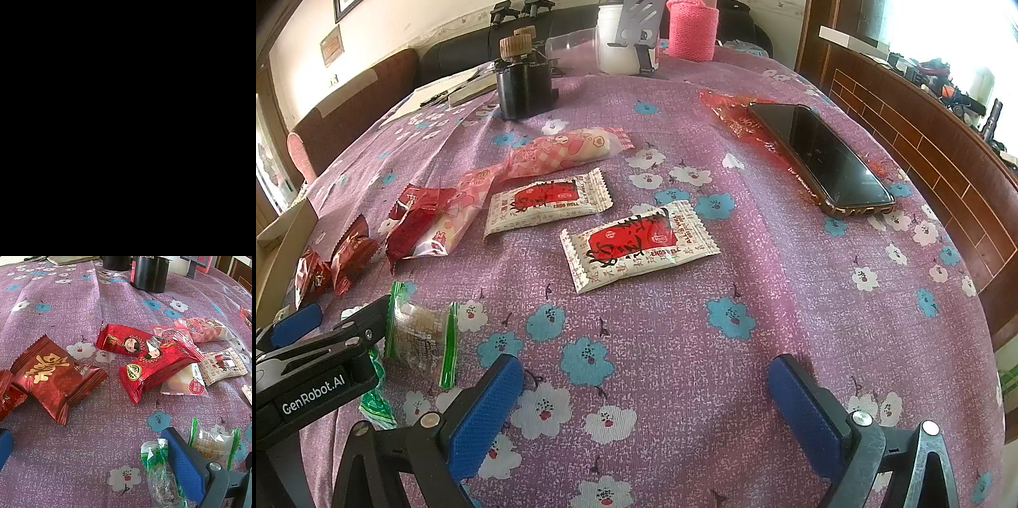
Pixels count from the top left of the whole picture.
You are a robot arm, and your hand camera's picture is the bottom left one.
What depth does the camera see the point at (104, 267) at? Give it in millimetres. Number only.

297

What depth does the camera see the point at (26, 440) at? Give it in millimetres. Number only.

98

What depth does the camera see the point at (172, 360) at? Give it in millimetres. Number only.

126

